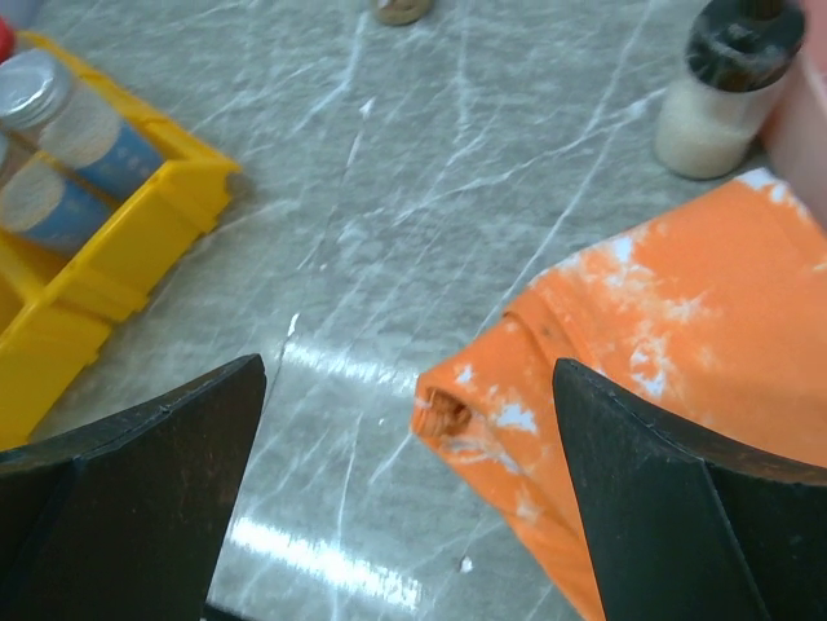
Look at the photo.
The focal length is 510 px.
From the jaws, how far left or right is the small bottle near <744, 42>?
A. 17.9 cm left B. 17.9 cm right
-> B
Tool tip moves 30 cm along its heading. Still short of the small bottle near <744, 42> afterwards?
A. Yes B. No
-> B
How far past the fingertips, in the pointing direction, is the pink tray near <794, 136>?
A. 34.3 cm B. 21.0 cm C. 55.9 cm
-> B
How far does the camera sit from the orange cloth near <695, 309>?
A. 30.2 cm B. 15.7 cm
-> A
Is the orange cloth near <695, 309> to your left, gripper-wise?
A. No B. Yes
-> A
